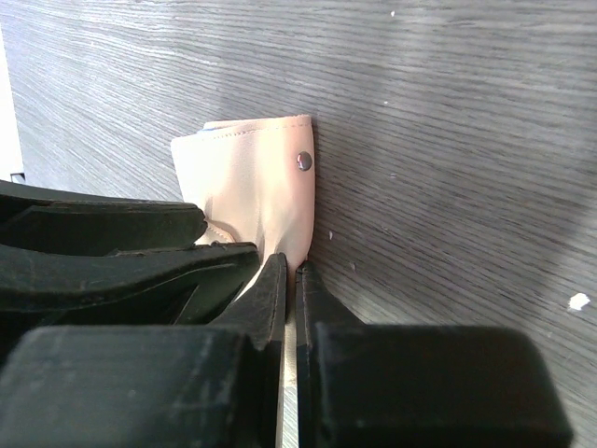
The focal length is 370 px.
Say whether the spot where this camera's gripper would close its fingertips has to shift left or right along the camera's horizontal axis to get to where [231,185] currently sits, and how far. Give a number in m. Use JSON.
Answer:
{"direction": "left", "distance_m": 0.026}

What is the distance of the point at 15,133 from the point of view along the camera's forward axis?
0.491 m

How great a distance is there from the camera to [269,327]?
0.082m

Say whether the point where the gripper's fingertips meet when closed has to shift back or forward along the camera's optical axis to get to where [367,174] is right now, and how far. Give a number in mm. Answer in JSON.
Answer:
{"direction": "back", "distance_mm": 22}

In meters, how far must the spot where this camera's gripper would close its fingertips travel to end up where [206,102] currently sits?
0.095

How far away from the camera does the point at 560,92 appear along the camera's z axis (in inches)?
3.40

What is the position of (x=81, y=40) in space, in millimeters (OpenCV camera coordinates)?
(-163, -137, 270)

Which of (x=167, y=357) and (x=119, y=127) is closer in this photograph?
(x=167, y=357)

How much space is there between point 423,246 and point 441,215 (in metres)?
0.013

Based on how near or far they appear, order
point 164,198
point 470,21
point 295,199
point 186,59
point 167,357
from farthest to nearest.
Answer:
point 164,198 > point 186,59 > point 295,199 > point 470,21 > point 167,357

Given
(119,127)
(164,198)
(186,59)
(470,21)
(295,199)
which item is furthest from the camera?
(119,127)

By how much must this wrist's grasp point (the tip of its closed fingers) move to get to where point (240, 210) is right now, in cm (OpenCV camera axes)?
(-2.2, -2.3, 0.4)

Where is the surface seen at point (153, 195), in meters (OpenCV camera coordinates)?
(-0.097, -0.019, 0.242)

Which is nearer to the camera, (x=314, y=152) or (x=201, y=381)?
(x=201, y=381)

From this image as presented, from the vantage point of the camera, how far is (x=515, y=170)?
0.316ft

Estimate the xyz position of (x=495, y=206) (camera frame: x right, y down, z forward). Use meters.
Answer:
(0.055, -0.005, 0.101)

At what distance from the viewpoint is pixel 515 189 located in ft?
0.319

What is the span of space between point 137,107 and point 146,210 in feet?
0.406

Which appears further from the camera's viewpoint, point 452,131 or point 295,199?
point 295,199

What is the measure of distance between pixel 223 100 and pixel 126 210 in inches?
2.82

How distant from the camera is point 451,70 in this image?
10.2 cm

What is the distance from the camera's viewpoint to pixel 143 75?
0.219 meters

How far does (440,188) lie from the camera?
0.111 m

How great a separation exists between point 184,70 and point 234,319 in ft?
0.501

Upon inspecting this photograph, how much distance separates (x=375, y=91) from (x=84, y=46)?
0.835 feet

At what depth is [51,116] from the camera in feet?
1.164

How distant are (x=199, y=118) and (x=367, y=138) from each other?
4.02 inches
